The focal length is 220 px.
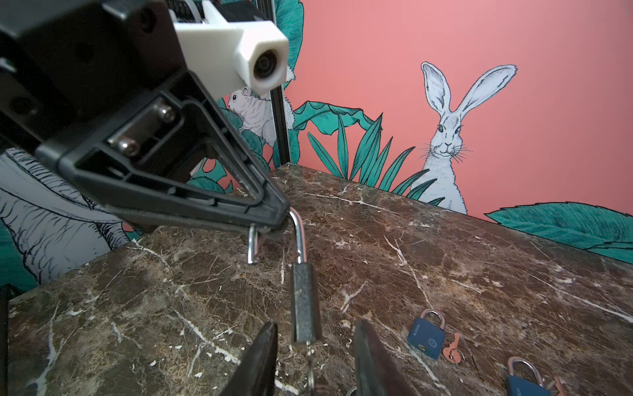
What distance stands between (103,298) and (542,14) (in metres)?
0.861

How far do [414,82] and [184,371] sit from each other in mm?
650

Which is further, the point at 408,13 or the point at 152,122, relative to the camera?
the point at 408,13

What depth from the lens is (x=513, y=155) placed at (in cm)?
45.1

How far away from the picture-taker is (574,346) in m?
0.280

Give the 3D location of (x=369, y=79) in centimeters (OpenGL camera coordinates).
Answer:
(14.2, 30.3, -57.0)

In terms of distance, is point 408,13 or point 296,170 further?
point 296,170

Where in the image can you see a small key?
(310, 363)

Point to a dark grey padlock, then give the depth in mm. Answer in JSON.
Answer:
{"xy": [305, 305], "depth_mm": 90}

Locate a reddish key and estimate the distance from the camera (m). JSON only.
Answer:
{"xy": [452, 350], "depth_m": 0.283}

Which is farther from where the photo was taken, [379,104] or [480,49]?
[379,104]

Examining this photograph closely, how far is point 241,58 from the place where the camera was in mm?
138

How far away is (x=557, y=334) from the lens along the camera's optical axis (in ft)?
0.962

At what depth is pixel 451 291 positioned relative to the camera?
0.355m

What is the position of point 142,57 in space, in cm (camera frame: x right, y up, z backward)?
(-6.8, 5.5, -8.7)

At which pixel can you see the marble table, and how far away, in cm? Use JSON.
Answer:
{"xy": [480, 274], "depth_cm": 37.7}

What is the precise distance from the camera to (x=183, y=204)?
0.092 meters

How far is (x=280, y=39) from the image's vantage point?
0.141 metres

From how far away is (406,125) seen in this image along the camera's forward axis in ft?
1.822

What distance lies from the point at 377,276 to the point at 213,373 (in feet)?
0.898

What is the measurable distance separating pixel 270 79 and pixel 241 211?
0.344 feet
